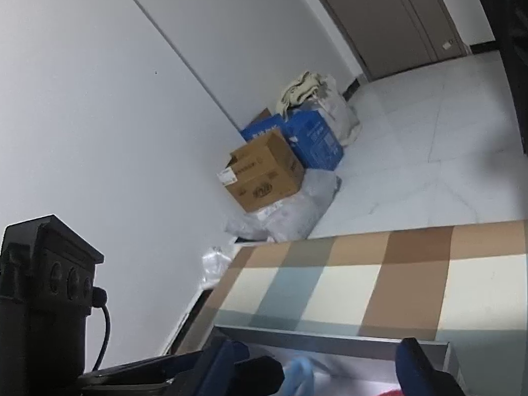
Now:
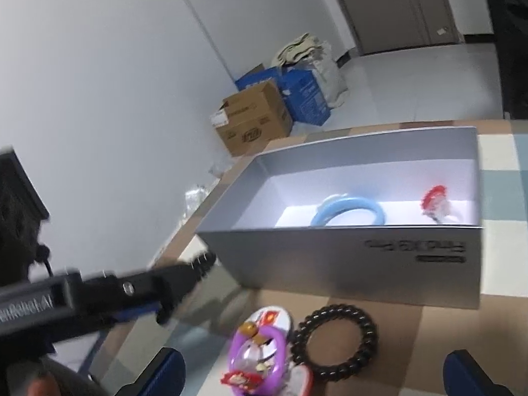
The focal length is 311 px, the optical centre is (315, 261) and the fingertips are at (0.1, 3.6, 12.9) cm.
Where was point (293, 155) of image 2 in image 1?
[252, 334]
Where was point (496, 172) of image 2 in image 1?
[495, 333]
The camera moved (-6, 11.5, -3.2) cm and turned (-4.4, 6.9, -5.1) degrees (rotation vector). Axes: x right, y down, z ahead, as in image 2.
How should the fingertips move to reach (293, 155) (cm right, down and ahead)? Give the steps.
Match in image 1: (252, 334)
Lens distortion: small
With the camera's turn undone = (252, 334) rotated by (4.4, -6.9, 5.1) degrees = (208, 304)
Parallax in y = 304 − 155 = 149 px
Pixels from centre = 304 − 261 = 43 px
Depth = (focal length × move down − pixels from centre × move ahead) / parallax = (311 × 11.5 − 43 × (-3.2)) / 149 = (3576.5 − (-137.6)) / 149 = 3714.1 / 149 = 24.9 cm
Right of the camera ≈ -1.9 cm
Down from the camera ≈ -8.9 cm
From the fingertips = (right, down, depth) − fingertips = (-1.9, -8.9, 24.9) − (0.1, 3.6, 12.9) = (-2.0, -12.5, 12.0) cm
Would closing now pinch that exact spot? no
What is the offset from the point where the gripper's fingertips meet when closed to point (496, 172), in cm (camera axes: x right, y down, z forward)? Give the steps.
Match in image 1: (495, 333)
Lens distortion: too large to triangulate
Depth ≈ 21.8 cm
Right of the camera ≈ 14.9 cm
Down from the camera ≈ -7.4 cm
From the fingertips = (right, down, depth) − fingertips = (14.9, -7.4, 21.8) − (0.1, 3.6, 12.9) = (14.8, -11.0, 8.9) cm
Would closing now pinch that exact spot? no
